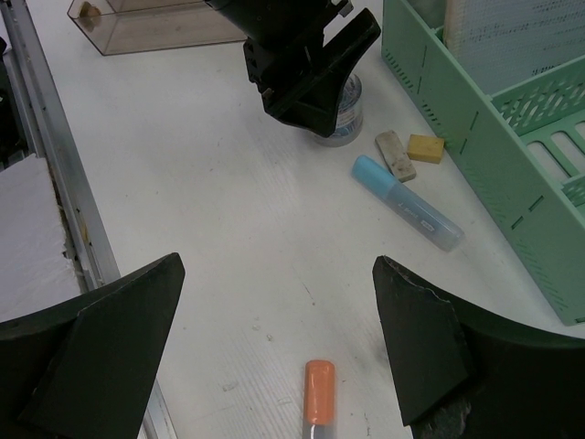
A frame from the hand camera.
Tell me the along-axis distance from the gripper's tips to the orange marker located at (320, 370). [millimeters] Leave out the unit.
7

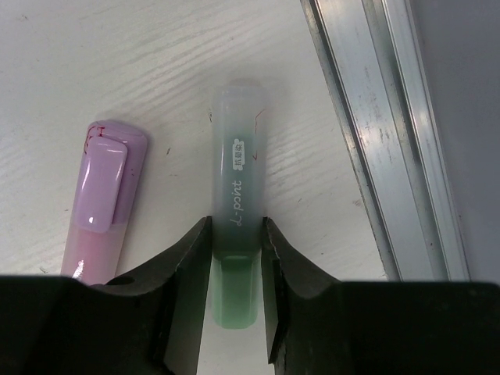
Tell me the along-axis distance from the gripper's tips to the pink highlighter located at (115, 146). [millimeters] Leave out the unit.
9

